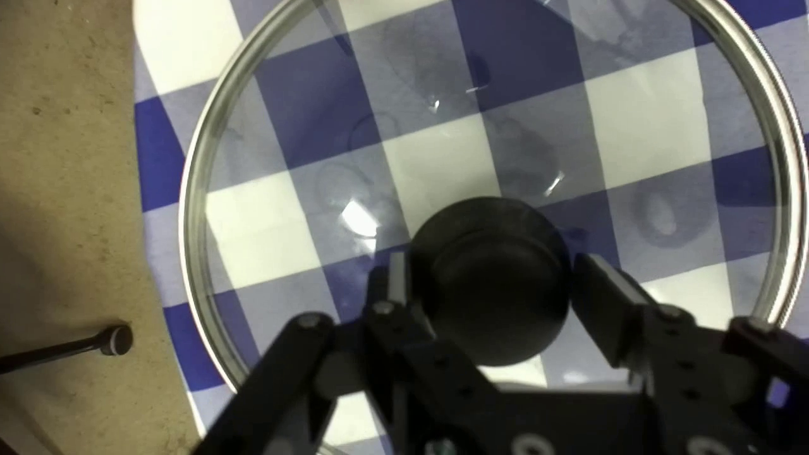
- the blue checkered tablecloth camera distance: 18.1 centimeters
